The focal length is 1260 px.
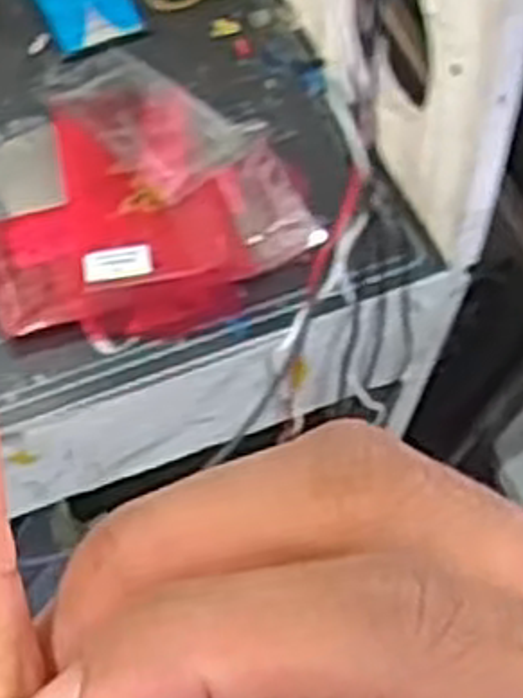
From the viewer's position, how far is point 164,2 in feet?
2.712

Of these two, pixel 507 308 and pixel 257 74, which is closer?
pixel 257 74

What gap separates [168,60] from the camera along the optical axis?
80.8 centimetres

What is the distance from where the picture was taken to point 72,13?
81.3 cm

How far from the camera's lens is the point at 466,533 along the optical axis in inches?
6.68

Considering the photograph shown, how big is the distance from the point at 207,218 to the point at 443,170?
132mm

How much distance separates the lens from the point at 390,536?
6.48 inches

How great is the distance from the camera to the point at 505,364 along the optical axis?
40.18 inches

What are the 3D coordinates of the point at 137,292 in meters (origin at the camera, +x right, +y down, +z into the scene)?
(-0.069, -0.031, 0.708)

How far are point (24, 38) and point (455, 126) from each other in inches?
11.33

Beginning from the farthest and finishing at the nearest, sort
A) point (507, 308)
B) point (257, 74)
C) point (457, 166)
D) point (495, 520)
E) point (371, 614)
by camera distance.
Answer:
point (507, 308) → point (257, 74) → point (457, 166) → point (495, 520) → point (371, 614)

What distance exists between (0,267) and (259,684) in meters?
0.596

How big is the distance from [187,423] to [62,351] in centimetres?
10.7

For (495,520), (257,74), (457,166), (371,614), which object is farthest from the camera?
(257,74)

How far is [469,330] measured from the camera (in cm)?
99.8

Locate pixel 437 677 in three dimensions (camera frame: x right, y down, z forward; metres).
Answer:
(0.021, 0.039, 0.151)

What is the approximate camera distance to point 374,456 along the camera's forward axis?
16.8cm

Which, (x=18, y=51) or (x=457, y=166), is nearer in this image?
(x=457, y=166)

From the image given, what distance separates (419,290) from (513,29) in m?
0.170

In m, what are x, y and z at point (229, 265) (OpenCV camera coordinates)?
(-0.019, -0.046, 0.724)

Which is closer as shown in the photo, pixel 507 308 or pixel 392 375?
pixel 392 375

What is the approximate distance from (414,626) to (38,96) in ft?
2.238

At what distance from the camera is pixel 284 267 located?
0.735m
